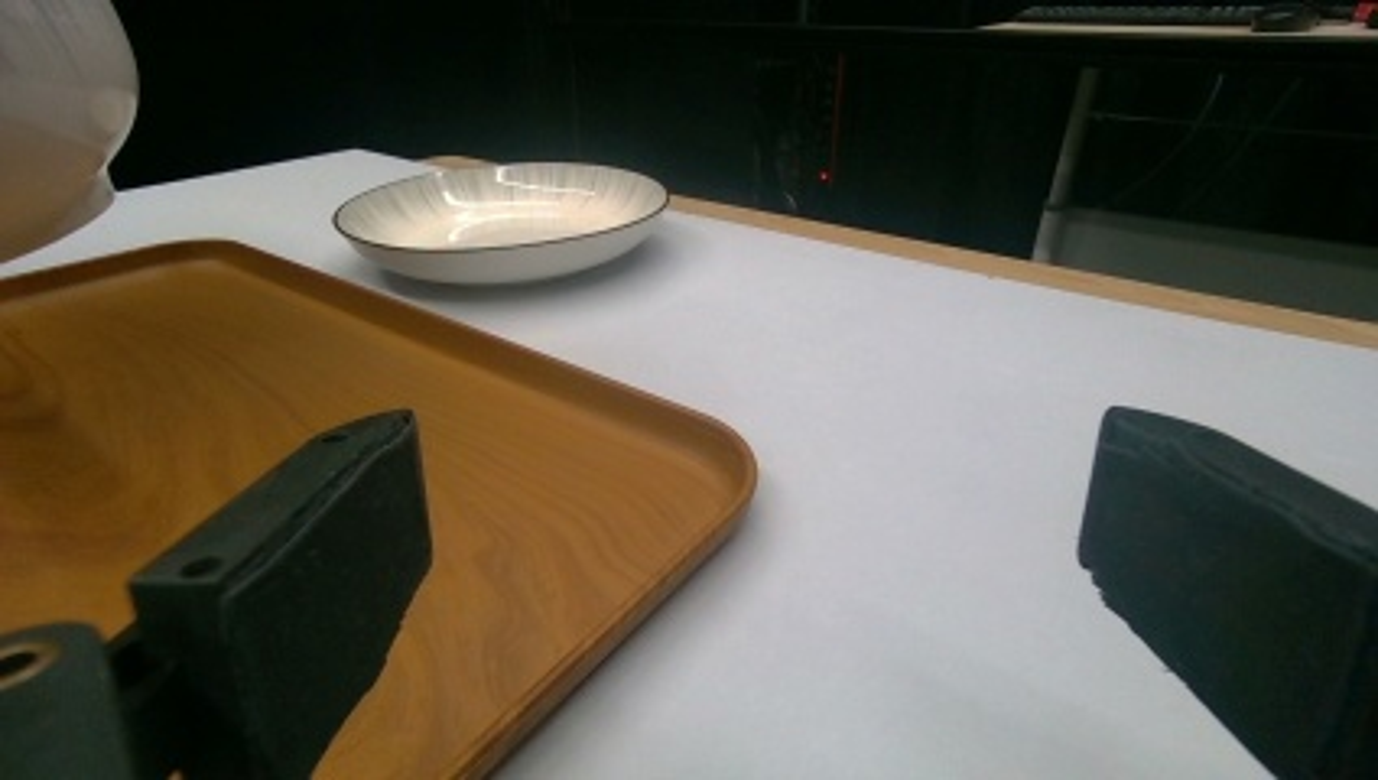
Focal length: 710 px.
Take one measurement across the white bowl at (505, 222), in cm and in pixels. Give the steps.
Real span: about 16.5 cm
Opposite edges: (350, 237), (658, 211)
Apparent span = sqrt((658 - 350)^2 + (237 - 211)^2) = 309 px
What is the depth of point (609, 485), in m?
0.213
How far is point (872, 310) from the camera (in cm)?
33.4
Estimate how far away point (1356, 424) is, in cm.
24.6
